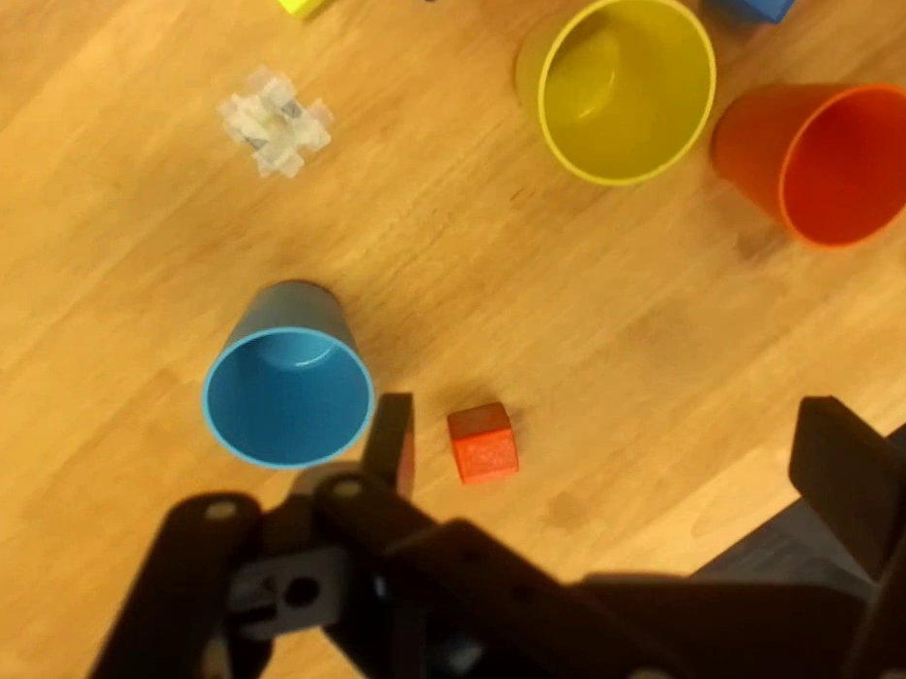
Would turning the camera right swing it toward or away from the yellow cup at [619, 94]?
Answer: toward
Suppose the orange cup at [855, 166] is moved to where the yellow cup at [619, 94] now sits. Which way does it go in the image, left or right?
Answer: left
With y growing downward, would a filter keeping objects whose y is smaller than the y of the red block at [483, 446] keep the yellow cup at [619, 94]?
Answer: yes
If the image is turned a quarter turn clockwise, does the red block at [483, 446] end up higher or lower than the orange cup at [855, 166]?
Answer: higher
If y increases upward from the bottom of the image, is the y of the orange cup at [855, 166] minus the y of the blue cup at [287, 400] positive or negative?
Answer: positive
